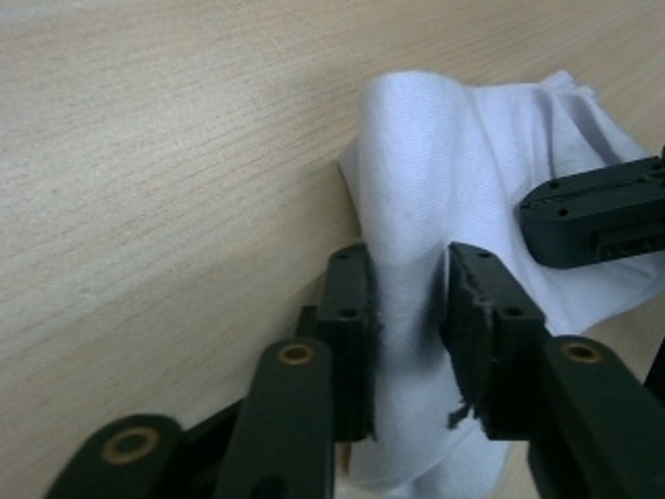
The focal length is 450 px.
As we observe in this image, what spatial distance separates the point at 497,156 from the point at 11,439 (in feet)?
0.456

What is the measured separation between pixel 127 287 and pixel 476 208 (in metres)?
0.082

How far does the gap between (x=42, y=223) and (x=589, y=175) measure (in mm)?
139

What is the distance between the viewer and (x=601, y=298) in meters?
0.152

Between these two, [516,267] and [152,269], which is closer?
[152,269]

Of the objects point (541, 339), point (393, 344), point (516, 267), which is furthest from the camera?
point (516, 267)

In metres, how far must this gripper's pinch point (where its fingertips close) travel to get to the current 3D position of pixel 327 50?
0.070

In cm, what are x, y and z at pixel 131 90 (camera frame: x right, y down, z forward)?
(-4.2, -3.4, 10.0)

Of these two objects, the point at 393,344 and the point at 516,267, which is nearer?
the point at 393,344

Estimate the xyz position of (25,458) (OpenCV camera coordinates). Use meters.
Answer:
(-0.051, 0.035, 0.080)

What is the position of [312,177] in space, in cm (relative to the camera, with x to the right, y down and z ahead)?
(-0.5, -1.9, 11.9)

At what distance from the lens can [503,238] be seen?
0.397ft

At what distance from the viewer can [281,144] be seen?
0.116 m

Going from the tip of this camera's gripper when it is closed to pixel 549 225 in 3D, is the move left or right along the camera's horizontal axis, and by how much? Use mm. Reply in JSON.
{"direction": "right", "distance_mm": 39}

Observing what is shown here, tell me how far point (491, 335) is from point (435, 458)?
0.043 metres

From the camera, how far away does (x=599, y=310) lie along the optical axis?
0.504 feet

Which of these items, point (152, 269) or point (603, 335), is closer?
point (152, 269)

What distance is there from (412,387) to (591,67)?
8.29 inches

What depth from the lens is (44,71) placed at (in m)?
0.092

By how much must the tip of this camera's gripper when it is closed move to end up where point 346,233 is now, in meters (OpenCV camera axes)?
(-0.016, -0.012, 0.009)

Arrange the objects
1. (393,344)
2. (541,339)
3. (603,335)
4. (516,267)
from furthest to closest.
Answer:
(603,335)
(516,267)
(393,344)
(541,339)

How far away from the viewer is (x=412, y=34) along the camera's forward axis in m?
0.151

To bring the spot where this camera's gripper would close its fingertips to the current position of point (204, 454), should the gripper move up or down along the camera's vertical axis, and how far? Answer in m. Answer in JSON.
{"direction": "down", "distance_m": 0.018}

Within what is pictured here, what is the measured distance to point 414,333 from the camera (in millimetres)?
94

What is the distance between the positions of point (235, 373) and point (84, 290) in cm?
3.4

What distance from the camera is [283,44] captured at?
0.122 m

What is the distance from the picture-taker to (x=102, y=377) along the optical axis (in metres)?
0.087
